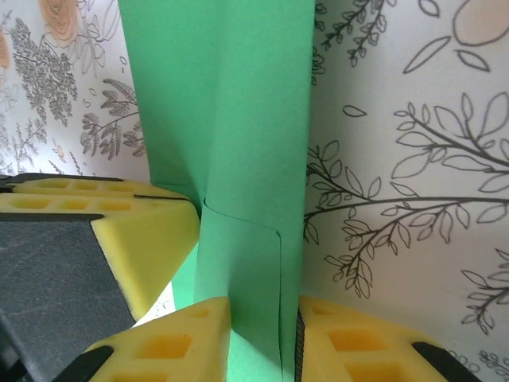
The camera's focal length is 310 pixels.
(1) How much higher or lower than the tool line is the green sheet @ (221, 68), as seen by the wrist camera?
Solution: up 6.6 centimetres
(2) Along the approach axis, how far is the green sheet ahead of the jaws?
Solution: 2.1 centimetres
